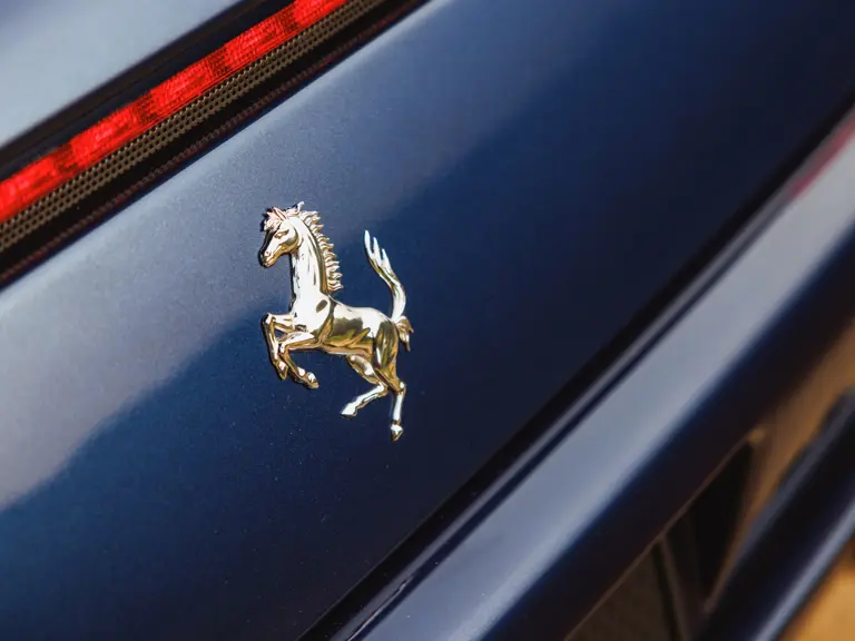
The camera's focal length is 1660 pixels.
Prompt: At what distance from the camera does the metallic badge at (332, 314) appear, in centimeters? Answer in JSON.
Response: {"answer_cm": 55.9}

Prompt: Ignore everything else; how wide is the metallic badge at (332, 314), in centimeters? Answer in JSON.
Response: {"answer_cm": 4.9}

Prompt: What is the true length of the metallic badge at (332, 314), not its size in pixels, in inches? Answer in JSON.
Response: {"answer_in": 3.4}

